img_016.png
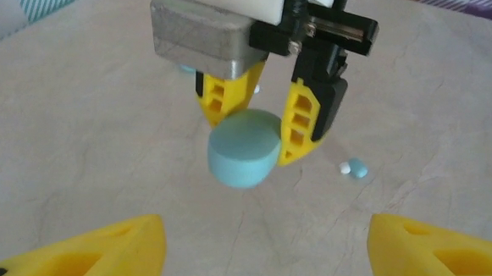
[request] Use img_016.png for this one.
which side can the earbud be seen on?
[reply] right
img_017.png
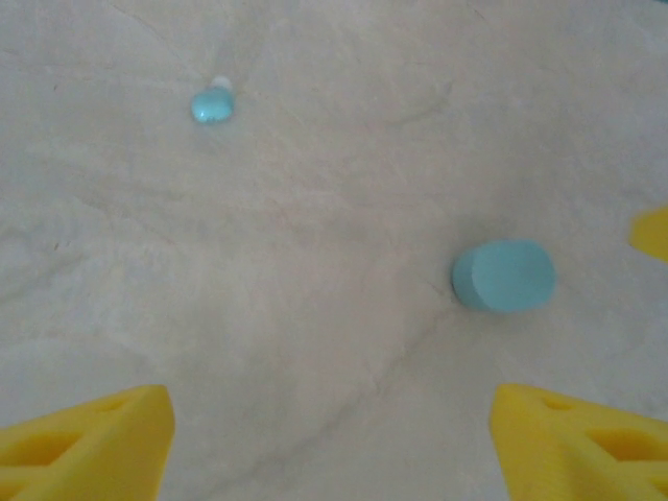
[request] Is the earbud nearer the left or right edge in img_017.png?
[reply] left
